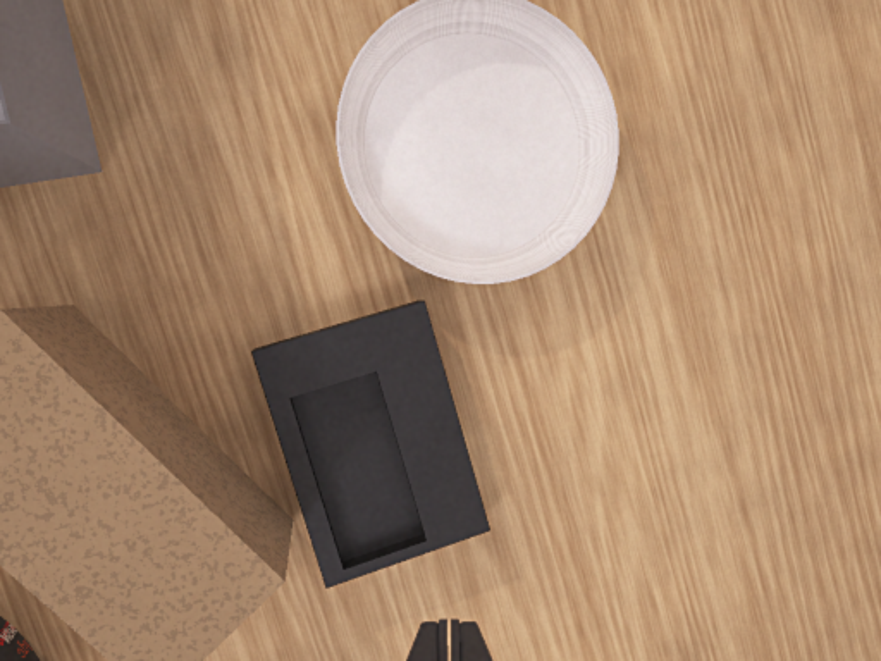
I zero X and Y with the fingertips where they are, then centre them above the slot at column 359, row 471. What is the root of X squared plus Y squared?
approximately 10 millimetres
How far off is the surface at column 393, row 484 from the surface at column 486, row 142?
approximately 148 millimetres
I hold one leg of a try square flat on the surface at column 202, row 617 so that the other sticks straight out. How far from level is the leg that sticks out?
approximately 90 degrees
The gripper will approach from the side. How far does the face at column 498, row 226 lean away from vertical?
approximately 90 degrees
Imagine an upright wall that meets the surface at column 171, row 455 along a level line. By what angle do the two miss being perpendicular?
approximately 90 degrees
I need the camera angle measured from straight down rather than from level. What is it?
approximately 10 degrees
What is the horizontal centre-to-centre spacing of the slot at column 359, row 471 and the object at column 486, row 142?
approximately 141 millimetres
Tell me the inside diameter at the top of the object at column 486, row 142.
approximately 113 millimetres
